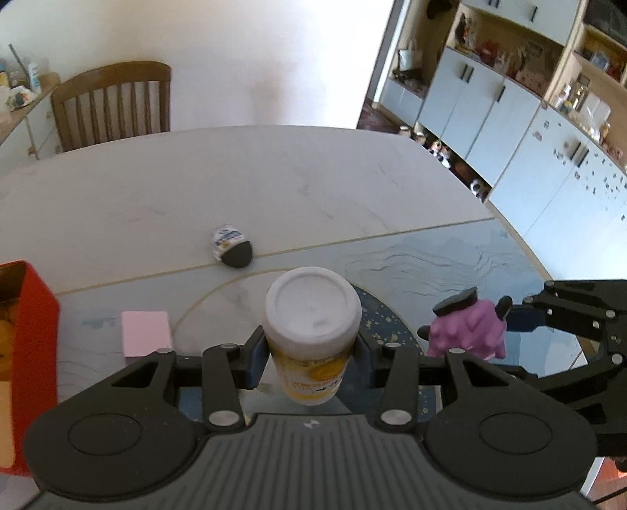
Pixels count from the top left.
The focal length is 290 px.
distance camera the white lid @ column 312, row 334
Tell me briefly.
Close to 11.3 centimetres.
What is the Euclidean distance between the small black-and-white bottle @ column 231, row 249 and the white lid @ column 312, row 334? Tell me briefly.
Estimated: 18.9 centimetres.
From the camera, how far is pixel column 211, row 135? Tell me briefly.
Roughly 43.7 centimetres from the viewpoint.
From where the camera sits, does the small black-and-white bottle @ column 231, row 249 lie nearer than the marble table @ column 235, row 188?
yes
